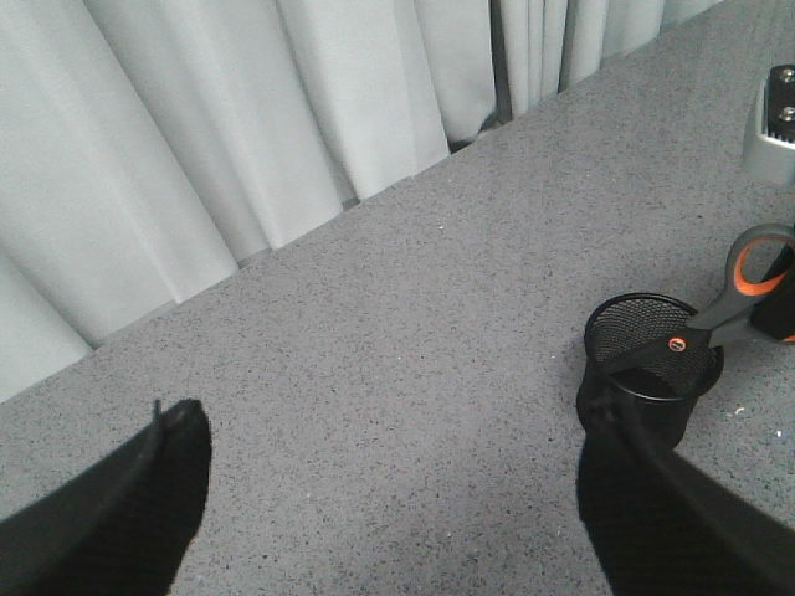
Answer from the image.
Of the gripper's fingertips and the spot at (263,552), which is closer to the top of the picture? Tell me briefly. The gripper's fingertips are nearer the top of the picture than the spot at (263,552).
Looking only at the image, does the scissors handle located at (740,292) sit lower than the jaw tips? No.
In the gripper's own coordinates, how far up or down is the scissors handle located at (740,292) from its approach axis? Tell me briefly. It's 7.1 cm down in the gripper's frame.
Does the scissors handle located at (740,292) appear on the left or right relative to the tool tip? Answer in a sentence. Aligning the TCP with the scissors handle located at (740,292) requires a shift to the right.
